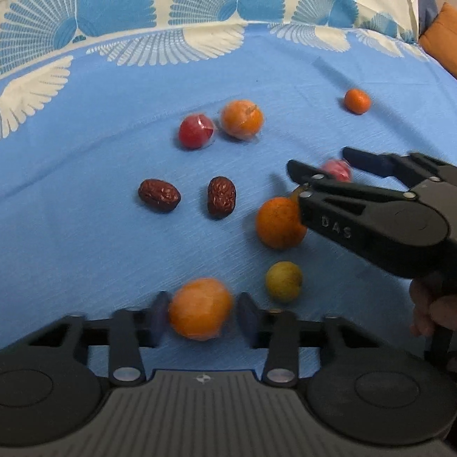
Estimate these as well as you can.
teleop here, will the yellow fruit at (283, 281) fit between the pads at 1 cm open? Write 1 for yes and 0 for no. Answer: 0
Planning a pinch grasp: is the blurred orange narrower than the 6 cm finger gap? Write 1 for yes and 0 for no. Answer: 1
Estimate the camera's range to the wrapped red fruit at (195, 132). Report lengths in cm. Leave out the unit. Answer: 21.3
Quick one: depth of the small tangerine (cm)? Leave out the unit. Answer: 26.0
